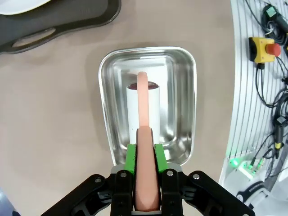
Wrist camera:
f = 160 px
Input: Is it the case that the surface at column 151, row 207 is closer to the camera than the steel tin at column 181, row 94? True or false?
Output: true
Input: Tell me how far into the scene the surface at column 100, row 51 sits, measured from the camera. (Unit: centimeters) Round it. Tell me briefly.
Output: Along the camera's viewing axis, the surface at column 100, row 51 is 24 centimeters out.
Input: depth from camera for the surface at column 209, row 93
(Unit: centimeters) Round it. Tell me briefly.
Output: Along the camera's viewing axis, the surface at column 209, row 93 is 29 centimeters out.
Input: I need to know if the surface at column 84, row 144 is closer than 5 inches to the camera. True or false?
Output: false
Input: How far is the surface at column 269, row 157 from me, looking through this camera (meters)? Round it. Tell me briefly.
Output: The distance from the camera to the surface at column 269, row 157 is 0.56 meters.
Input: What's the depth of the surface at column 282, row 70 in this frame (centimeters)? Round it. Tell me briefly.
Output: From the lens, the surface at column 282, row 70 is about 45 centimeters away.
